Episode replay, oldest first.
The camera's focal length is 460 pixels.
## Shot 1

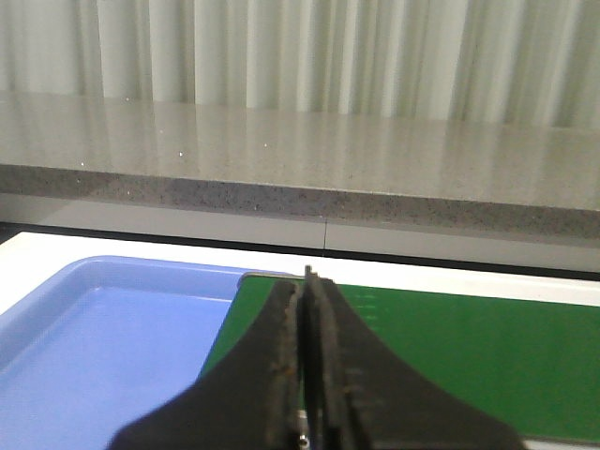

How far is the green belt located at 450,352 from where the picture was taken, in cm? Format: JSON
{"estimate_cm": 33.1}
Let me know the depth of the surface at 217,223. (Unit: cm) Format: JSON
{"estimate_cm": 61.1}
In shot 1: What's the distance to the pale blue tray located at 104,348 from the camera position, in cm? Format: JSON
{"estimate_cm": 41.7}
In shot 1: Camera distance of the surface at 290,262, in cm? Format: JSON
{"estimate_cm": 58.7}
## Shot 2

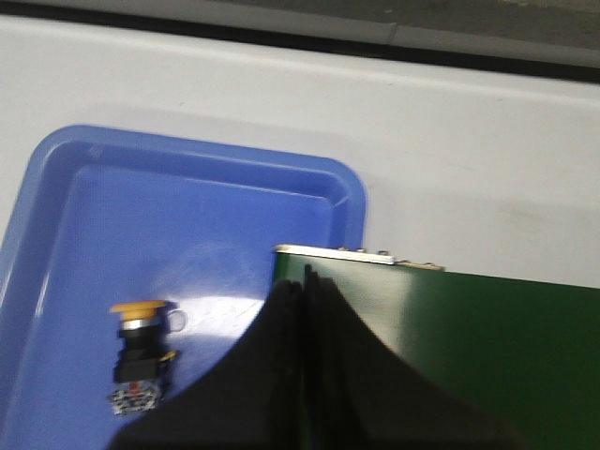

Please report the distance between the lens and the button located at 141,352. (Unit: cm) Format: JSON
{"estimate_cm": 32.0}
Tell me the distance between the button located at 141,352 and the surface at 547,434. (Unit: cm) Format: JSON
{"estimate_cm": 26.6}
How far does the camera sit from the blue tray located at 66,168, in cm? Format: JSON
{"estimate_cm": 36.5}
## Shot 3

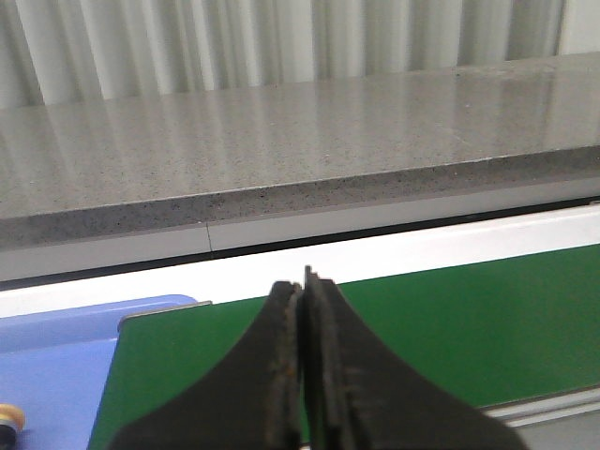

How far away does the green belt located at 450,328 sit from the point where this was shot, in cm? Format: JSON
{"estimate_cm": 36.1}
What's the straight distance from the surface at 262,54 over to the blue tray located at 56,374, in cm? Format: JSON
{"estimate_cm": 79.9}
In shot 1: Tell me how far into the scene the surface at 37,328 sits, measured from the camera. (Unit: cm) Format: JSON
{"estimate_cm": 42.2}
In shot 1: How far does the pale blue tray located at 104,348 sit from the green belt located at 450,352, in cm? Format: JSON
{"estimate_cm": 29.7}
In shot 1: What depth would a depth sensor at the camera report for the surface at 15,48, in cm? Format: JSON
{"estimate_cm": 109.7}
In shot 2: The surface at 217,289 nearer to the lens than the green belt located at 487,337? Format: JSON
{"estimate": false}
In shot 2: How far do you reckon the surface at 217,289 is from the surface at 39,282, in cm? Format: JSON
{"estimate_cm": 13.5}
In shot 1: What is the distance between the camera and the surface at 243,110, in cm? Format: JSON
{"estimate_cm": 109.0}
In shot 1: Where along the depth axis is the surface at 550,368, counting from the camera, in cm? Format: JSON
{"estimate_cm": 31.8}
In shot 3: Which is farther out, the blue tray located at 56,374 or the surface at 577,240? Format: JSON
{"estimate": "surface at 577,240"}
